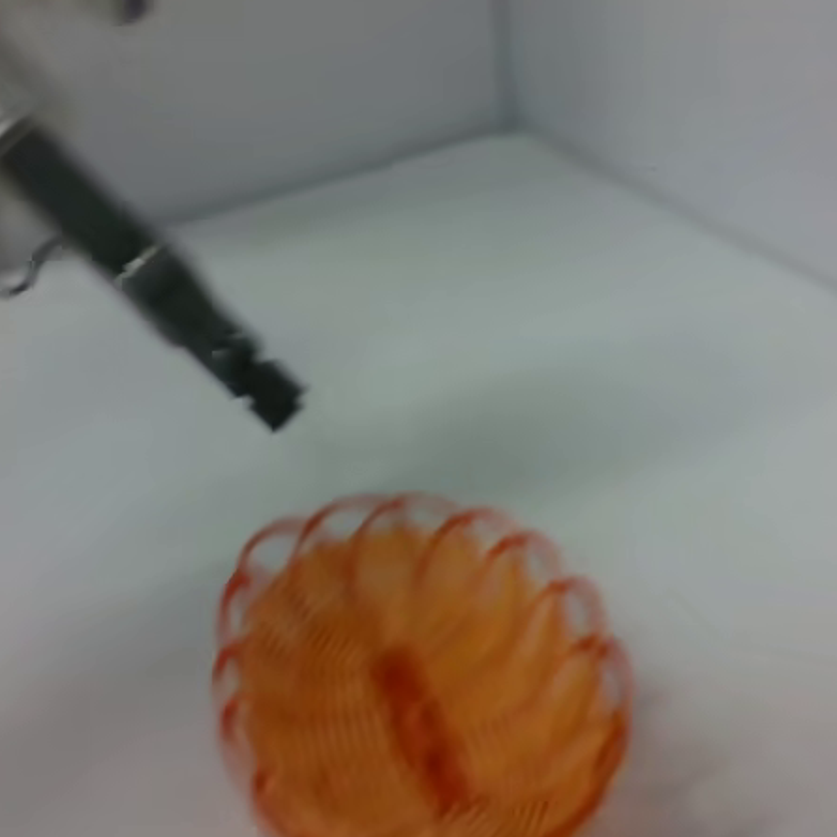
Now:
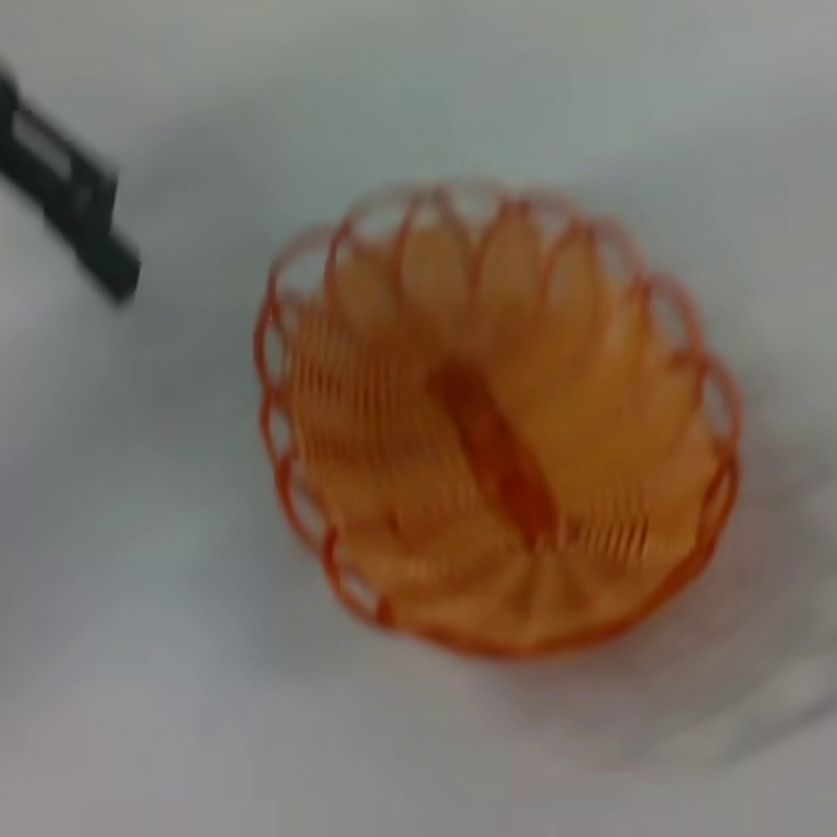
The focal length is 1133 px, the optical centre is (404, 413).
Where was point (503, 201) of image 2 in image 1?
[452, 513]
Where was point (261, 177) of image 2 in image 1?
[249, 476]
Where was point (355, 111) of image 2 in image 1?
[340, 438]
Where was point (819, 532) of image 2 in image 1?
[700, 820]
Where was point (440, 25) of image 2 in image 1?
[422, 386]
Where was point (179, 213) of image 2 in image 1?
[171, 495]
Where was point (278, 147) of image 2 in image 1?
[269, 456]
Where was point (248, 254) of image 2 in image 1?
[225, 533]
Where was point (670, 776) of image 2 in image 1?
out of view
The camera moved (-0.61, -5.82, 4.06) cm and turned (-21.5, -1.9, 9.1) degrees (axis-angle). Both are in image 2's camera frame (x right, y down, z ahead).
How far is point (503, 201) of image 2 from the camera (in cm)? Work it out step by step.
Same point in image 1: (452, 513)
Lens distortion: small
Corrected for the turn = (452, 513) rotated by (21.5, 1.9, -9.1) degrees = (473, 67)
Shift in y = 67 - 201 = -134 px
Pixels from centre = 67 - 413 = -346 px
Depth = (focal length * move down - pixels from centre * move ahead) / shift = (1133 * (-5.82) - (-346) * 4.06) / (-134) = (-6594.06 - (-1404.76)) / (-134) = -5189.3 / (-134) = 38.7 cm
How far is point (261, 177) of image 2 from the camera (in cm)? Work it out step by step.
Same point in image 1: (249, 476)
Lens distortion: small
Corrected for the turn = (249, 476) rotated by (21.5, 1.9, -9.1) degrees = (258, 63)
Shift in y = 63 - 177 = -114 px
Pixels from centre = 63 - 413 = -350 px
Depth = (focal length * move down - pixels from centre * move ahead) / shift = (1133 * (-5.82) - (-350) * 4.06) / (-114) = (-6594.06 - (-1421)) / (-114) = -5173.06 / (-114) = 45.4 cm
